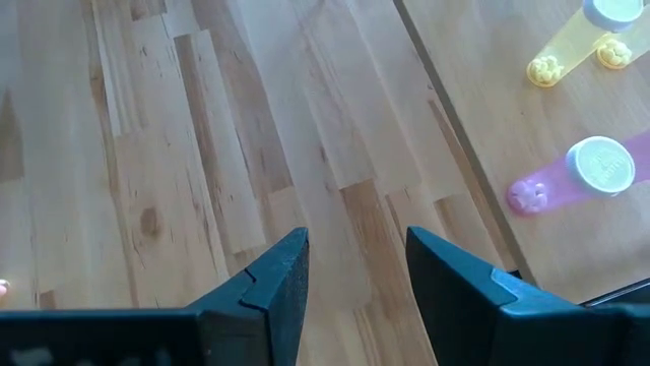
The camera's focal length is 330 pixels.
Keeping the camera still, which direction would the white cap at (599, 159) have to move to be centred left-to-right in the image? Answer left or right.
Left
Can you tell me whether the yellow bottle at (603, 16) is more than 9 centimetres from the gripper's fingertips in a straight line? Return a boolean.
True
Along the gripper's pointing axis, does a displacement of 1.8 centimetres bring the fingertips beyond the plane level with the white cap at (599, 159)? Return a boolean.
False
